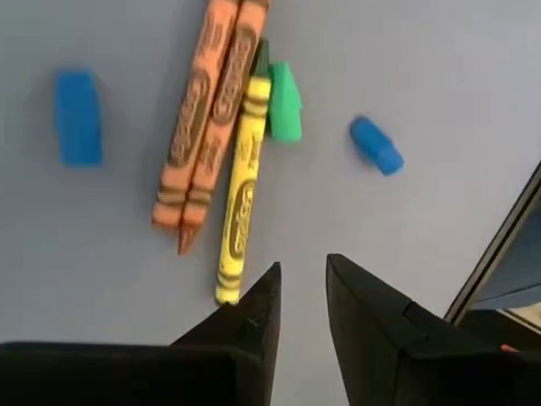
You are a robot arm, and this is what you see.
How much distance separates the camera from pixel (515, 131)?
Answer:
8.2 in
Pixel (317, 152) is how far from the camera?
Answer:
5.8 in
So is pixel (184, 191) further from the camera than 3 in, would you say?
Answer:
yes
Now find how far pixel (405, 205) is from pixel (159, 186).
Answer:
5.0 in
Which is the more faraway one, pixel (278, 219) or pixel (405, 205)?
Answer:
pixel (405, 205)
